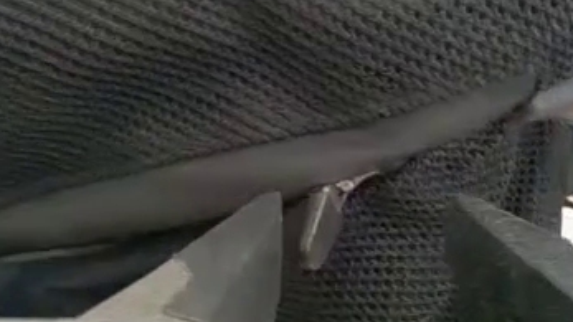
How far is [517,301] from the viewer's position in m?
0.070

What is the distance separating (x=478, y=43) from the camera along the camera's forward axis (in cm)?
10.4

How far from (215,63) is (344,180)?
0.036 m

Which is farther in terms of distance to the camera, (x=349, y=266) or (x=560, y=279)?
(x=349, y=266)

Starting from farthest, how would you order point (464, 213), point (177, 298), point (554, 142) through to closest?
1. point (554, 142)
2. point (464, 213)
3. point (177, 298)

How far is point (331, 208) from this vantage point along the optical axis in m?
0.113

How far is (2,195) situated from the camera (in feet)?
0.414

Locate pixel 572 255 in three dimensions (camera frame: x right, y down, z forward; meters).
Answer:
(0.041, 0.013, 0.075)

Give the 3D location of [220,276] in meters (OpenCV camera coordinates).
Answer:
(-0.009, 0.015, 0.071)

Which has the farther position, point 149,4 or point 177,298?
point 149,4

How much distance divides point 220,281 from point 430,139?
60 mm

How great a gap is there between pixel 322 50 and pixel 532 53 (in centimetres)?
4.5

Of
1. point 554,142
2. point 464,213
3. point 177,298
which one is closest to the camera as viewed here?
point 177,298

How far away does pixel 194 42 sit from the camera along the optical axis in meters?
0.104

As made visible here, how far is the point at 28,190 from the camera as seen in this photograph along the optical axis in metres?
0.125

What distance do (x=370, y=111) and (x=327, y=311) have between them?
0.044 metres

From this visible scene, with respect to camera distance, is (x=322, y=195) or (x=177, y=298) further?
(x=322, y=195)

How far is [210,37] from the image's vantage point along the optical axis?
104 mm

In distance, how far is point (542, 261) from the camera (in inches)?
2.90

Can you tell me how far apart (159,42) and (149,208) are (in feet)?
0.125

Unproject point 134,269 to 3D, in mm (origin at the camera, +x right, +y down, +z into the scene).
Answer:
(-35, 25, 128)

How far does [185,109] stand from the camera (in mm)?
112
